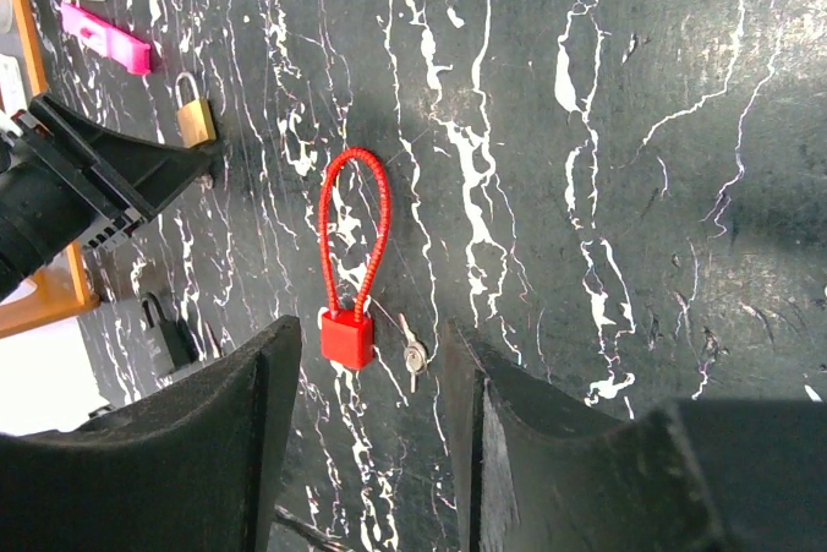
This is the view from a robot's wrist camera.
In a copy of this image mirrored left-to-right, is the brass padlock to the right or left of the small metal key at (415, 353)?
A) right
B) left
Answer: A
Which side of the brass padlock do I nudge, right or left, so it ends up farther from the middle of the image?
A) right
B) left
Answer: A
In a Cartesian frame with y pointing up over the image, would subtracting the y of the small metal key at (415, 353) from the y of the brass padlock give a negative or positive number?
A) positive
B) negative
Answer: A
